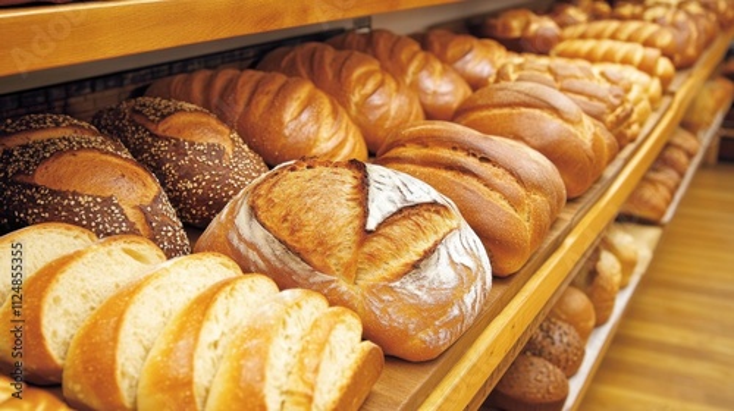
1. Pick the nearer of the crusty bread roll near [363, 248] and the dark rye bread near [184, 153]. Return JSON.
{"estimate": "crusty bread roll"}
2. How much does the crusty bread roll near [363, 248] measure along its longest side in m? Return JSON.
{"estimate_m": 0.247}
3. Say how far the dark rye bread near [184, 153] is from the crusty bread roll near [363, 248]. In m, please. Return JSON.
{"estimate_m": 0.280}
